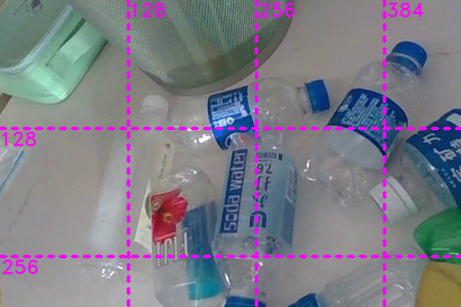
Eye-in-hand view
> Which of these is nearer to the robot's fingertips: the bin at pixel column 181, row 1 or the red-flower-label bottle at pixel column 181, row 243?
Nearer: the red-flower-label bottle
